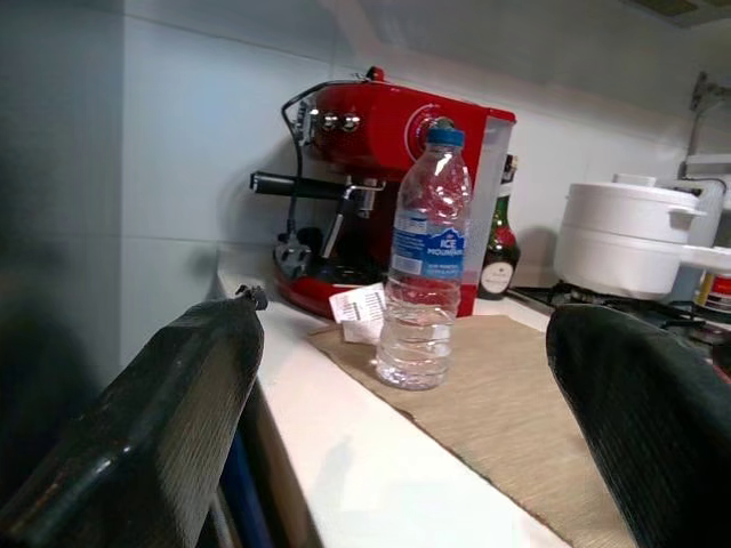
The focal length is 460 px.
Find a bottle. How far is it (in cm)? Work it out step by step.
Location: (426, 275)
Endpoints: (391, 249), (464, 261)
Size in pixels = sqrt((464 - 391)**2 + (261 - 249)**2) = 74 px
Actual size ~ 5.9 cm
Distance from the camera = focal length * actual size / size in pixels = 460 * 5.9 / 74 = 36.7 cm
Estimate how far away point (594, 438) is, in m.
0.083
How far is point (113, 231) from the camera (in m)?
0.636
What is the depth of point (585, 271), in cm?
75.3
